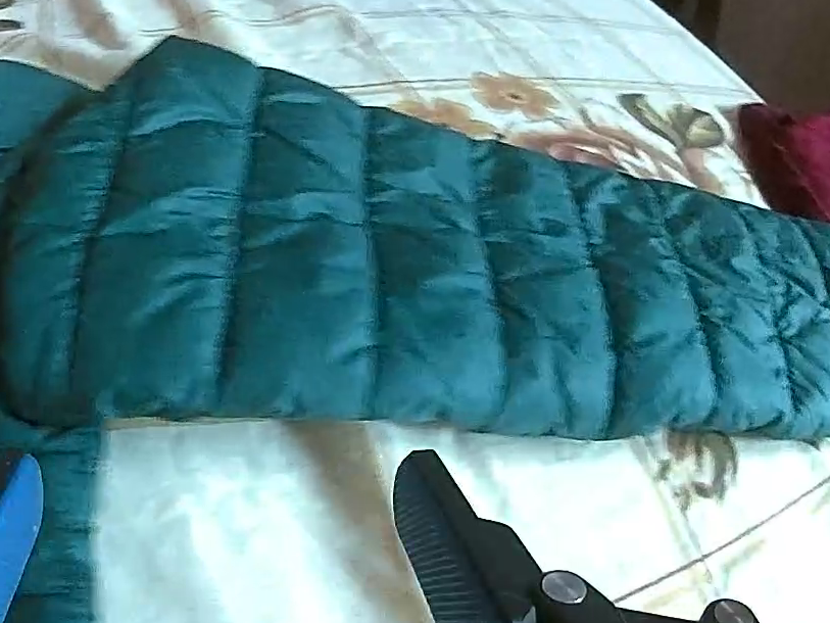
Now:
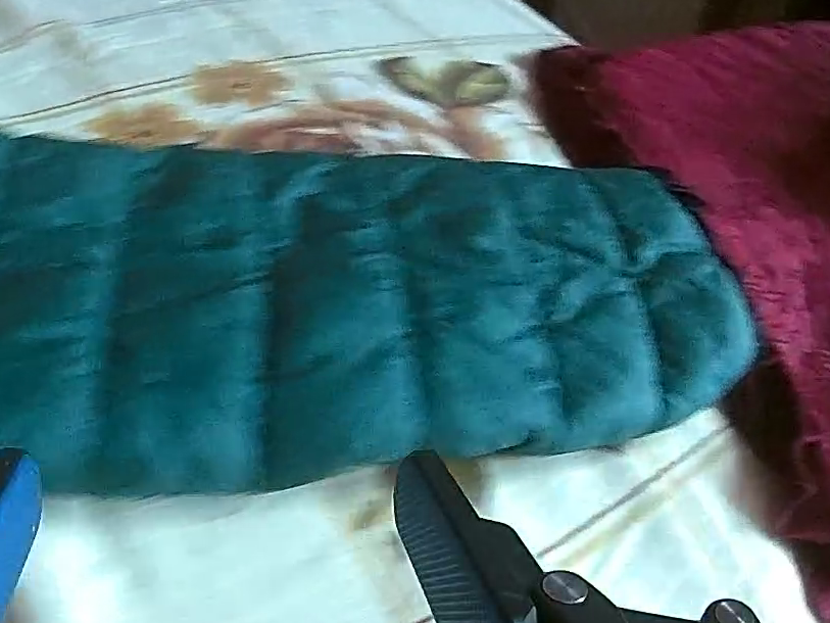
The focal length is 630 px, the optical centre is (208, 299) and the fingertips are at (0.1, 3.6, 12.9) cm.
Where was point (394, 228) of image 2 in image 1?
[675, 241]
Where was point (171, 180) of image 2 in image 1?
[503, 169]
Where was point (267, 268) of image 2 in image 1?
[593, 258]
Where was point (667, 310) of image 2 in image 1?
out of view
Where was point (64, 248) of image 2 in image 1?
[437, 214]
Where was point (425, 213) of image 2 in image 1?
[695, 233]
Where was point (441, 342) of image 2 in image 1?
[722, 336]
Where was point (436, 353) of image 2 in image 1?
[720, 345]
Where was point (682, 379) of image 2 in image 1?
out of view
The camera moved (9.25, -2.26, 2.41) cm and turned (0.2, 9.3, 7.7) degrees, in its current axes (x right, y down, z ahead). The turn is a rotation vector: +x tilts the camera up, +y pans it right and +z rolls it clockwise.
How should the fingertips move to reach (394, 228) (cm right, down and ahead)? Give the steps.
In image 1: (675, 241)
Lens distortion: too large to triangulate
Estimated depth ≈ 22.3 cm
Right of the camera ≈ 6.8 cm
Down from the camera ≈ -2.6 cm
Offset = (right, down, depth) − fingertips = (6.8, -2.6, 22.3) − (0.1, 3.6, 12.9) = (6.7, -6.2, 9.4) cm
Is that point where the fingertips would close? no
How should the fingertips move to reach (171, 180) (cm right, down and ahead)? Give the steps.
In image 1: (503, 169)
Lens distortion: too large to triangulate
Estimated depth ≈ 24.2 cm
Right of the camera = (x − centre x) × depth ÷ focal length = (171 − 208) × 24.2 ÷ 630 = -1.4 cm
Down from the camera = (y − centre y) × depth ÷ focal length = (180 − 299) × 24.2 ÷ 630 = -4.6 cm
Offset = (right, down, depth) − fingertips = (-1.4, -4.6, 24.2) − (0.1, 3.6, 12.9) = (-1.5, -8.2, 11.3) cm
Is that point where the fingertips would close? no
